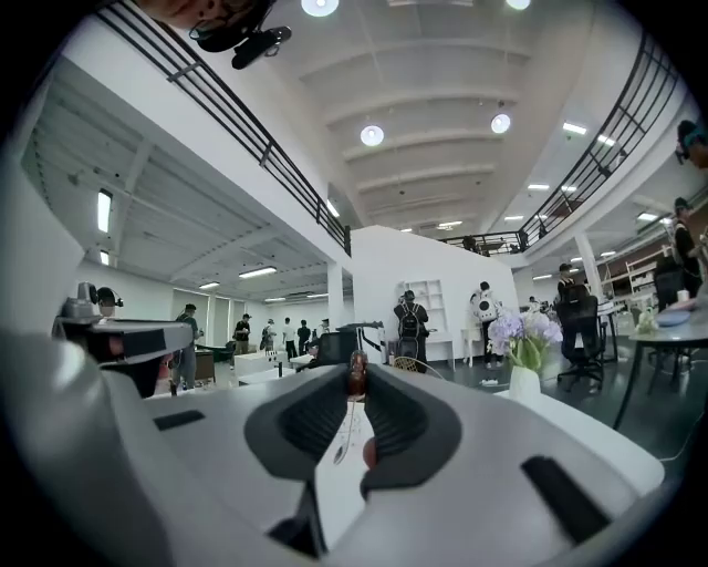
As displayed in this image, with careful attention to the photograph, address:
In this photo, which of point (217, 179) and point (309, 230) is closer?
point (217, 179)

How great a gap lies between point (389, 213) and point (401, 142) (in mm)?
3911

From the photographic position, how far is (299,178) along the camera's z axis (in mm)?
2980

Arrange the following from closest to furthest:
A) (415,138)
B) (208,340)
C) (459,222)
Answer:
(415,138)
(208,340)
(459,222)

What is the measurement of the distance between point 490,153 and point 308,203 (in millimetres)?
7223

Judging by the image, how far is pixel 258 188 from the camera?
167.1 centimetres

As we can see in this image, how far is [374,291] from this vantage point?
169.49 inches

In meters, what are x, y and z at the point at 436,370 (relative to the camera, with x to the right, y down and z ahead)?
(1.695, 1.866, 3.111)

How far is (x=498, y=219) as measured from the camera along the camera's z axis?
6.594 metres

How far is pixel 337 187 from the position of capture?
4.900 metres

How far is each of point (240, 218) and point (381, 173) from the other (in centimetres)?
578.3

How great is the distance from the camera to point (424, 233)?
30.512 feet

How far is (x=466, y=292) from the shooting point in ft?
11.892

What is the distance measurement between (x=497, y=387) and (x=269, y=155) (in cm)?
501.7

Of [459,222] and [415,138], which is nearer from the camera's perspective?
[415,138]

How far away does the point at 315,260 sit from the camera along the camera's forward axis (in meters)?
4.213

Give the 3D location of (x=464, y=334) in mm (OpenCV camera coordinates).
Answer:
(2487, 1214, 3384)
